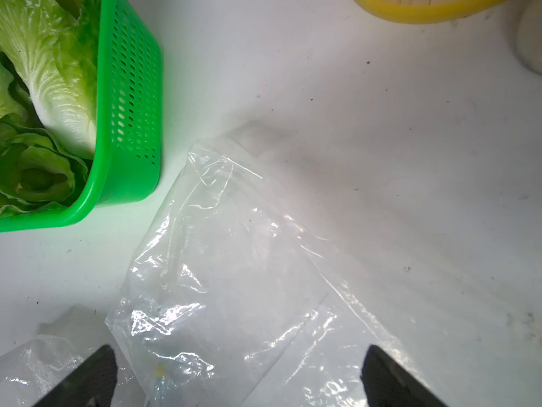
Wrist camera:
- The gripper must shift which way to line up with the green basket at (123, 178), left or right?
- Confirmed: left.
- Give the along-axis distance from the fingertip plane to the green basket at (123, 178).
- The green basket at (123, 178): 17 cm.
